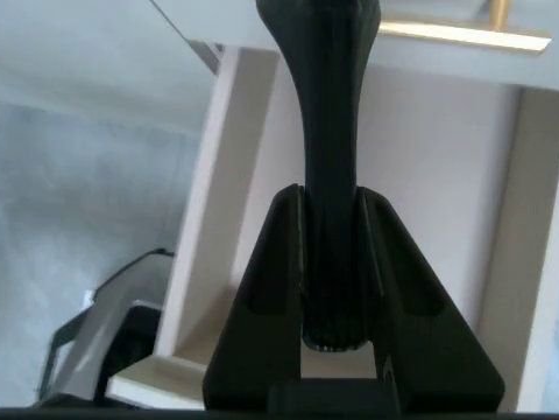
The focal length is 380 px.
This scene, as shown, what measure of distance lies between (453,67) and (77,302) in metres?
1.079

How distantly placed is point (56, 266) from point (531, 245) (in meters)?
1.109

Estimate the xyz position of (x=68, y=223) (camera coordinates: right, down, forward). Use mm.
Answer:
(-566, 36, 1051)

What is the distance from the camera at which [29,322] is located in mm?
1089

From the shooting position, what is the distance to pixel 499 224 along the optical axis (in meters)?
0.466

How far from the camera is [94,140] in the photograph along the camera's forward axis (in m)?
1.032

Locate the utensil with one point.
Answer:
[330,139]

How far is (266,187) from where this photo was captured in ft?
1.694

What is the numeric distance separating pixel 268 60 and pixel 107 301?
1.801 ft

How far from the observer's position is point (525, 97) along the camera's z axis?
0.453m

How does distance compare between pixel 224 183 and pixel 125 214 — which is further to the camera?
pixel 125 214

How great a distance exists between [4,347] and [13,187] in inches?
17.76

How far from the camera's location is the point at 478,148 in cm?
48.2

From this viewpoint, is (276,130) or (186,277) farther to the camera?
(276,130)

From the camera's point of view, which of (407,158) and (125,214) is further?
(125,214)

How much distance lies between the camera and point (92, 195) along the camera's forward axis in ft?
3.392

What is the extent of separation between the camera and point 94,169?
1.032 metres

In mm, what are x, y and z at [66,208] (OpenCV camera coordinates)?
(-569, -5, 1051)
